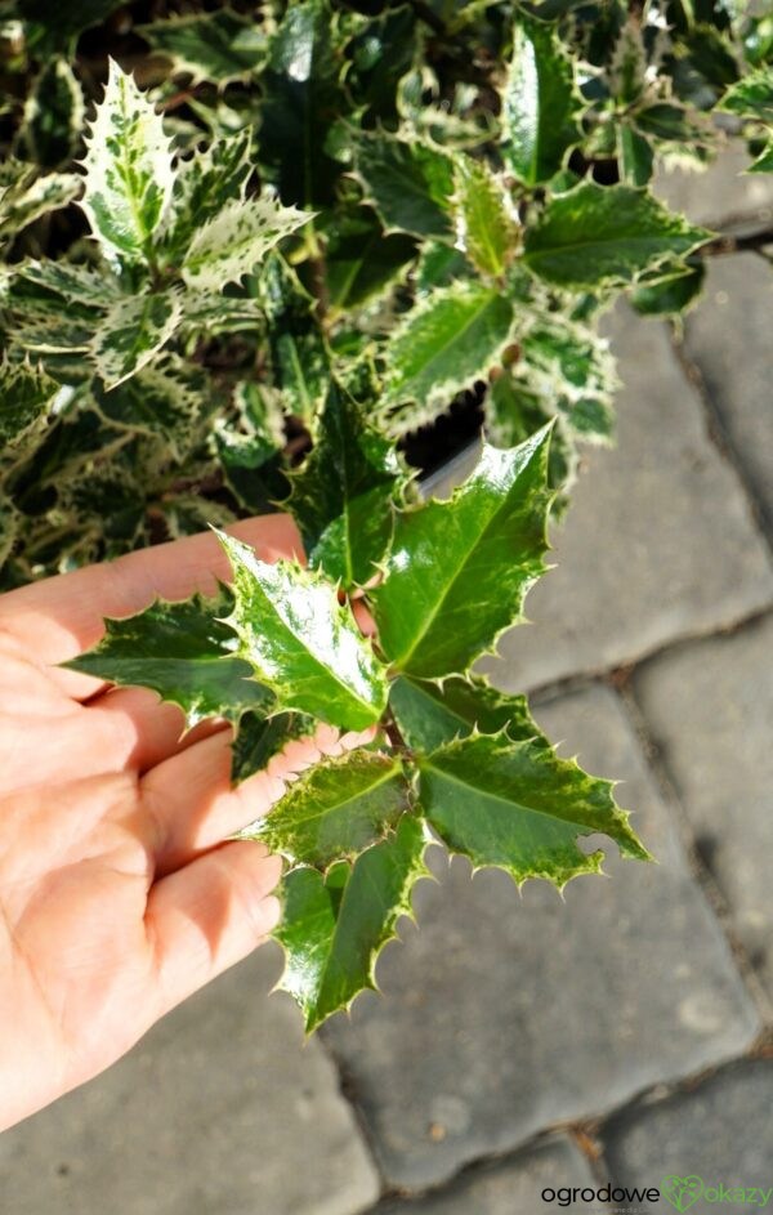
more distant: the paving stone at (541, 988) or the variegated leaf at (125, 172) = paving stone
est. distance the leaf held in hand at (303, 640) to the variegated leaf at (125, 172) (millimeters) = 107
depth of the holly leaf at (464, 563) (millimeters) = 372
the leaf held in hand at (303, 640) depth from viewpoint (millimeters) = 354
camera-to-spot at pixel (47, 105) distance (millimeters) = 468
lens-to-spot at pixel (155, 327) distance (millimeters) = 368
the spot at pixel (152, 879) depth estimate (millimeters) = 441
